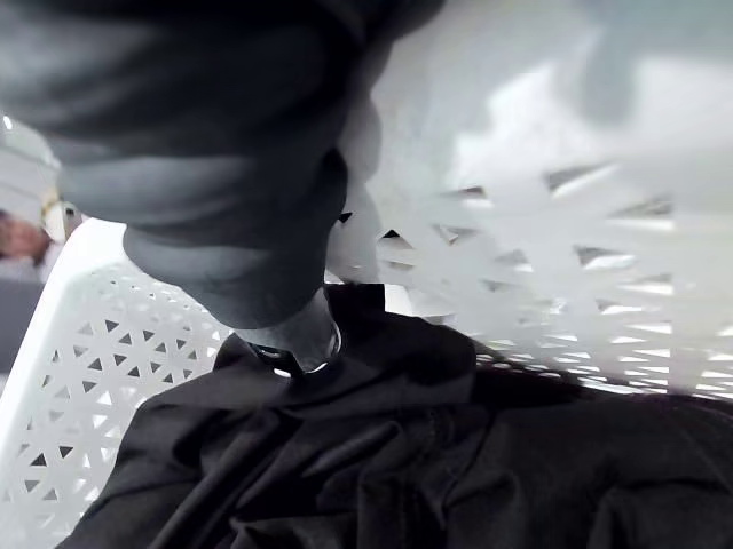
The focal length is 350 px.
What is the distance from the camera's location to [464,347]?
0.12m

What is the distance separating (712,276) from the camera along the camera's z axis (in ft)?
0.22

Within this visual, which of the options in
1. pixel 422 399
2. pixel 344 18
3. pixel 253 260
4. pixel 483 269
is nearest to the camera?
pixel 344 18

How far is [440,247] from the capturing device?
83mm

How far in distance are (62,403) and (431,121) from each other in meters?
0.21

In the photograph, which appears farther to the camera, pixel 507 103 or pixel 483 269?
pixel 483 269

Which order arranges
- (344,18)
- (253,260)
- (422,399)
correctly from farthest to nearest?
(422,399) > (253,260) > (344,18)

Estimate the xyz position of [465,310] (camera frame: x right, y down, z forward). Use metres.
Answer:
(0.035, 0.008, 0.111)

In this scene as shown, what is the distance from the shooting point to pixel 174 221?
0.05m

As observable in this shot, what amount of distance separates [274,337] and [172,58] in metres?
0.06

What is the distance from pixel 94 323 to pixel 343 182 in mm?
175

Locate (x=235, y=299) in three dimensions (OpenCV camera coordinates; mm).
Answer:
(-26, 3, 72)

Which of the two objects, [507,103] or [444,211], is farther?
[444,211]

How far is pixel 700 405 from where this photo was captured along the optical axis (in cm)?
12.9

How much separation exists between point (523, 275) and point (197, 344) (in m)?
0.20

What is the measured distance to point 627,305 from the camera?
86 millimetres

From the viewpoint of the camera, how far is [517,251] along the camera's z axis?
0.08 m

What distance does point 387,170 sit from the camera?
0.07 meters

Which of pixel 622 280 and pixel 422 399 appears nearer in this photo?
pixel 622 280

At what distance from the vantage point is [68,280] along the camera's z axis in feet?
0.55

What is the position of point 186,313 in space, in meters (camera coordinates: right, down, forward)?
(-0.107, 0.017, 0.216)

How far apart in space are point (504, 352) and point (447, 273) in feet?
0.23

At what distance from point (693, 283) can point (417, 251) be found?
5.7 cm
